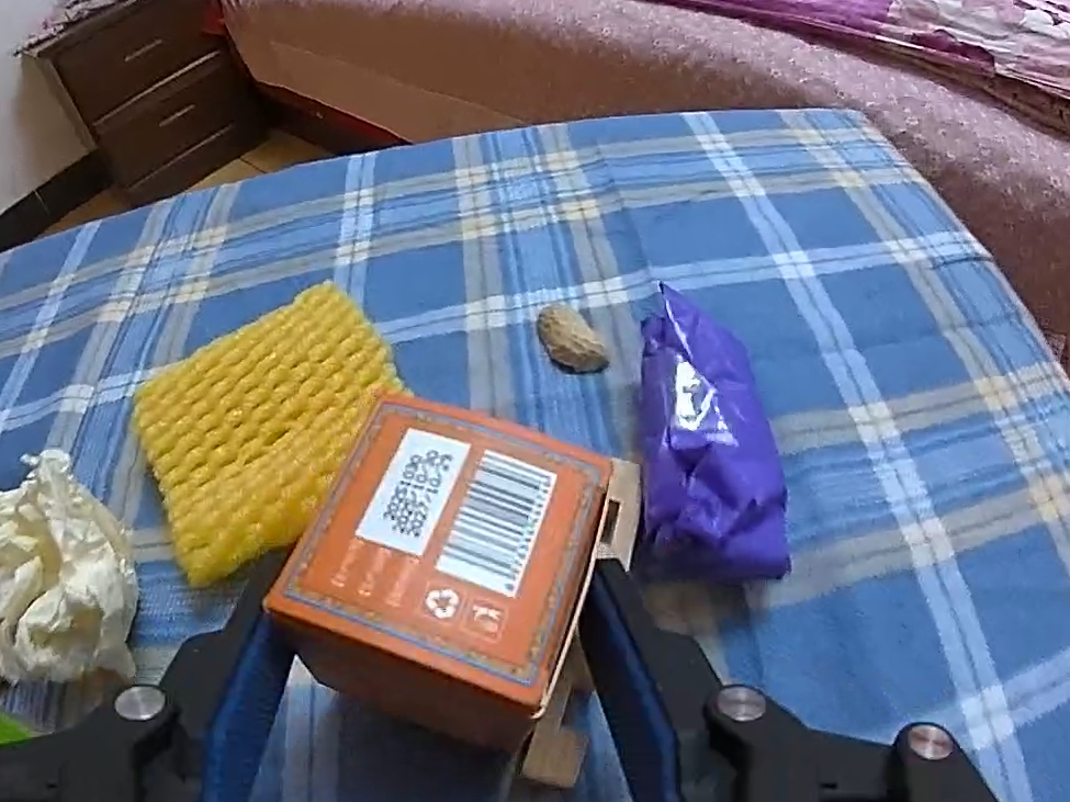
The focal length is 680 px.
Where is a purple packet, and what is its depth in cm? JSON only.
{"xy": [710, 462], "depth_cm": 13.1}
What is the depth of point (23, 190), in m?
1.55
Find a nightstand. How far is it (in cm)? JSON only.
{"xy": [156, 90], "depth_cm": 135.6}
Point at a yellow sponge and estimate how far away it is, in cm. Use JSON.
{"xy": [247, 427], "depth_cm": 18.2}
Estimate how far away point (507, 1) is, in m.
0.74
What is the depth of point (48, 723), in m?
0.15
